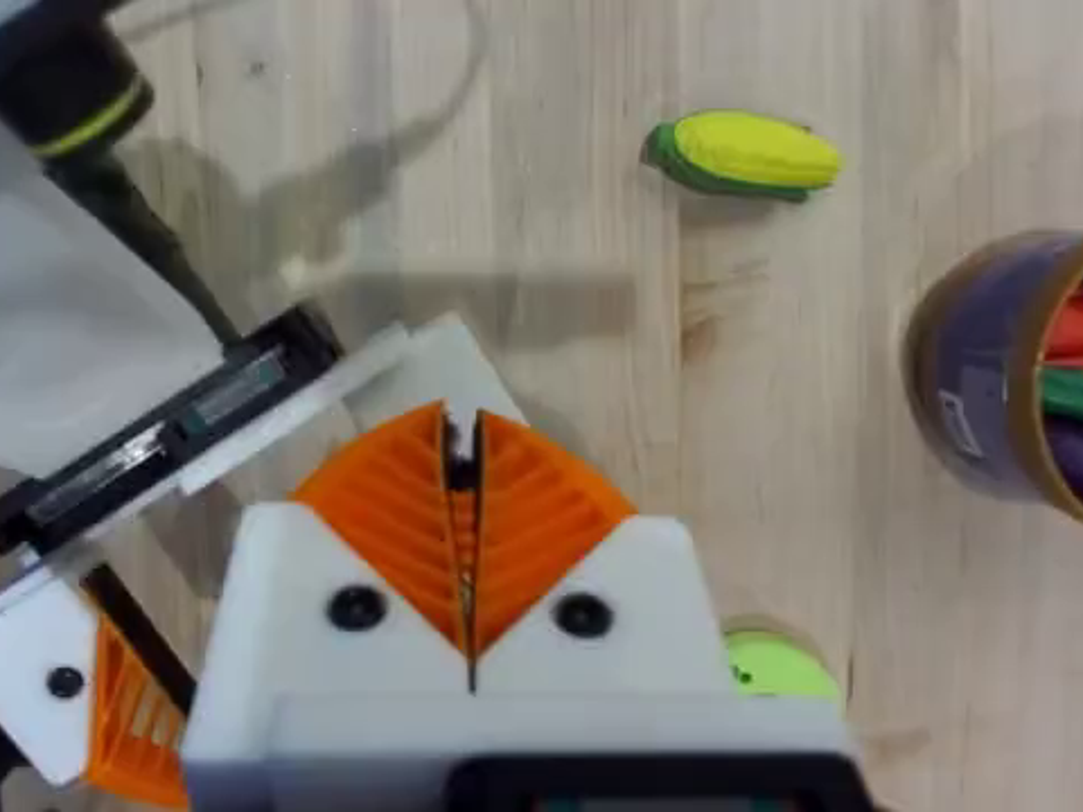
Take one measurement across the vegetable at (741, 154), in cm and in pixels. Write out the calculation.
Physical span ≈ 3.7 cm
Edge pixels: (738, 194), (746, 111)
Span in pixels = sqrt((746 - 738)^2 + (194 - 111)^2) = 83 px
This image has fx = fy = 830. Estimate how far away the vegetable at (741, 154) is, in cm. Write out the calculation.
Distance from the camera = focal length * physical span / span in pixels = 830 * 3.7 / 83 = 37.0 cm
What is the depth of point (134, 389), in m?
0.20
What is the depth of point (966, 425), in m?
0.37
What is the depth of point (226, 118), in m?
0.39
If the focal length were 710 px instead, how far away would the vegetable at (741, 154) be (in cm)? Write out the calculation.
Distance from the camera = focal length * physical span / span in pixels = 710 * 3.7 / 83 = 31.7 cm
